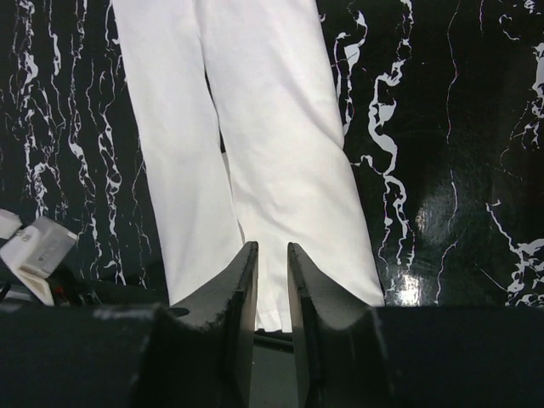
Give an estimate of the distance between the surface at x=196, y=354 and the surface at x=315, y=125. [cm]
~28.7 cm
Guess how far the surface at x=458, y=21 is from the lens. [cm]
That's 26.8 cm.
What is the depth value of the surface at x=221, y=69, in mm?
341 mm or so.
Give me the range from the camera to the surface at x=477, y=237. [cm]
It's roughly 27.8 cm from the lens.
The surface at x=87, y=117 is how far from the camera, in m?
Around 0.427 m.
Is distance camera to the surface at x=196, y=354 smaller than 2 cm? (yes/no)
No.
